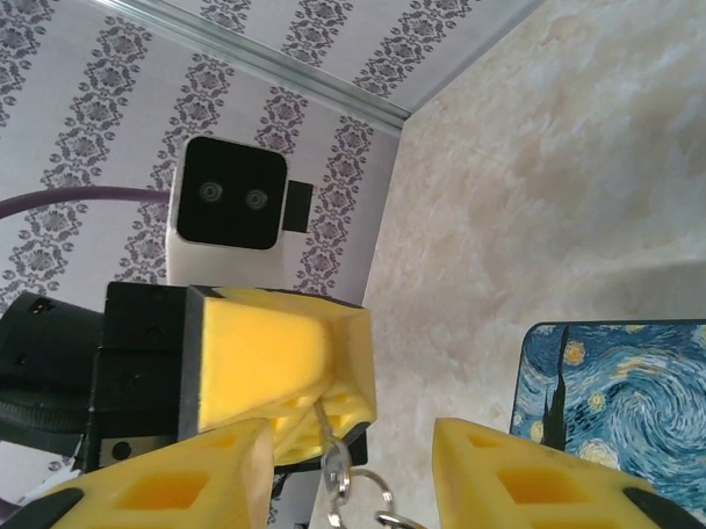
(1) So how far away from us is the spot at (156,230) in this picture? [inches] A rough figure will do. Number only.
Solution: 28
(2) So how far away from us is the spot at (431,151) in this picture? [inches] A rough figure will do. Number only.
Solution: 26
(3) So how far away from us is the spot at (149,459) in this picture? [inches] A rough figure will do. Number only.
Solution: 3
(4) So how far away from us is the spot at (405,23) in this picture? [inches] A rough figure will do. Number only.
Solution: 26
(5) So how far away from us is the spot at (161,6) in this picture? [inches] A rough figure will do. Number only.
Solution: 28
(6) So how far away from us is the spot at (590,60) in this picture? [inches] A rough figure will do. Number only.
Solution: 16
